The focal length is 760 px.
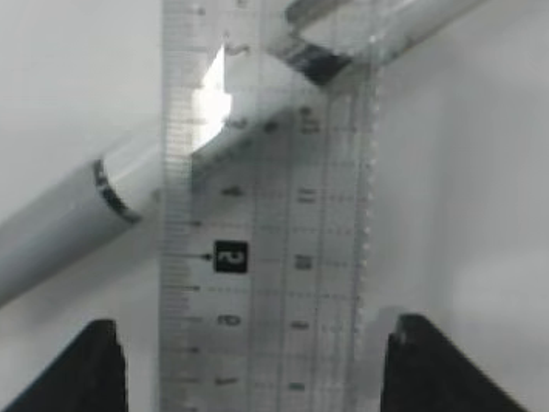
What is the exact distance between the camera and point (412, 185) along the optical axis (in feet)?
0.394

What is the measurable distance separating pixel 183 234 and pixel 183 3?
0.032 meters

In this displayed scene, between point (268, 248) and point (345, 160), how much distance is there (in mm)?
17

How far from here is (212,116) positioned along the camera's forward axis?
0.345 feet

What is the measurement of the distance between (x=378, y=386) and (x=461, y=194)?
36 millimetres

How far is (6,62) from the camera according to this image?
4.59 inches

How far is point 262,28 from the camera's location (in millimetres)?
102

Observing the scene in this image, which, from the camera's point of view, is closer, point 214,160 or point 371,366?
point 214,160

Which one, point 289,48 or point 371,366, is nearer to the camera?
point 289,48

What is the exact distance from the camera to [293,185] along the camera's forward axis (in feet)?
0.352

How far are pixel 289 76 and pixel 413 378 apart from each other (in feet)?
0.142

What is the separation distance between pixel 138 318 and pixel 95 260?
1.2cm

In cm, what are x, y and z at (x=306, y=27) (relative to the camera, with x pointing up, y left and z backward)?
(2.4, -0.4, -10.3)

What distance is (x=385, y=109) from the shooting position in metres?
0.117

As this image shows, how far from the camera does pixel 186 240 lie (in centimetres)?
10.9

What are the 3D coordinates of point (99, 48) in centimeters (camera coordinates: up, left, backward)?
(2.4, 2.7, -11.5)

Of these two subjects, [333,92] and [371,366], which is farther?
[371,366]

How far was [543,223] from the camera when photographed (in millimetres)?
121

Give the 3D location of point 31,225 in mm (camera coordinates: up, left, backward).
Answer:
(-3, 37, -114)

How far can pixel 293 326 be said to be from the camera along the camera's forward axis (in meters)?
0.113
